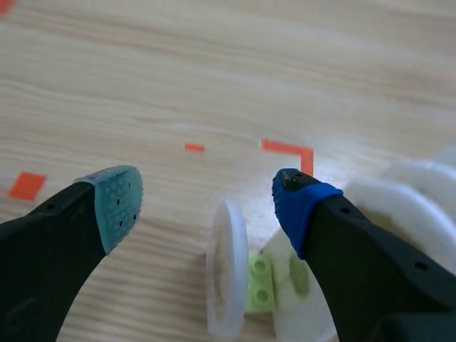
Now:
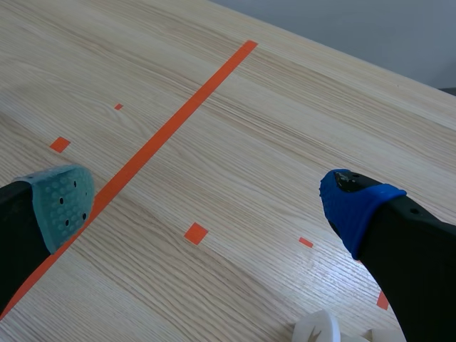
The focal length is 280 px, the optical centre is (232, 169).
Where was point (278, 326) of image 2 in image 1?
[185, 265]
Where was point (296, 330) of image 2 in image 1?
[208, 259]
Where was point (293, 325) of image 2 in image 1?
[206, 255]
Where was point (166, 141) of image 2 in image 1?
out of view
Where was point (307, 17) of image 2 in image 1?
out of view
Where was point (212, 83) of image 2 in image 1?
out of view
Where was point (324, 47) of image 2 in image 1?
out of view
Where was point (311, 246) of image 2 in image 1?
[203, 150]
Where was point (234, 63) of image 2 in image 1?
out of view
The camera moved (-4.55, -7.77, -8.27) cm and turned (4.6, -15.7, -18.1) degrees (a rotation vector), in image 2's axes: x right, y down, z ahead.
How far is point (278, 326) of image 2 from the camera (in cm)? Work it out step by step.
In image 1: (185, 265)
Lens distortion: small
With the camera's turn undone = (185, 265) rotated by (-4.6, 15.7, 18.1) degrees = (230, 280)
Disparity in x = 230 − 278 = -48 px
Pixels from centre = 230 − 232 = -2 px
Depth = (focal length × move right − pixels from centre × move ahead) / disparity = (280 × (-4.55) − (-2) × (-8.27)) / (-48) = (-1274 − 16.54) / (-48) = -1290.54 / (-48) = 26.9 cm
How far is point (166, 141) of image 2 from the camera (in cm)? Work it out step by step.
In image 1: out of view, so can't triangulate
Depth ≈ 36.6 cm
